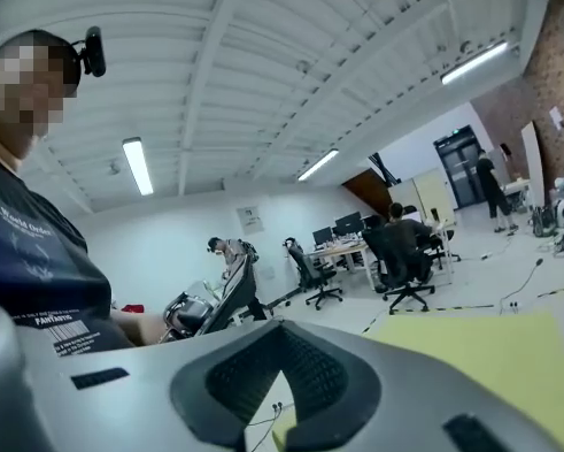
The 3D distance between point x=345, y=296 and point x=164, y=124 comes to 361 centimeters.
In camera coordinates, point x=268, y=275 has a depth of 354 centimeters.
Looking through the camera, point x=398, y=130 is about 303 centimeters away.
